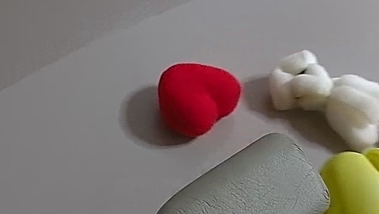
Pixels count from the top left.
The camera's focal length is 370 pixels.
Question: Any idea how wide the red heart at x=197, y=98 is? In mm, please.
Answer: I'd estimate 45 mm.

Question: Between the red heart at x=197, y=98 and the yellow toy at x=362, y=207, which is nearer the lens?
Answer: The yellow toy, I think.

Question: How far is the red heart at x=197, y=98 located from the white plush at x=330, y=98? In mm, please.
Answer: The distance is about 79 mm.

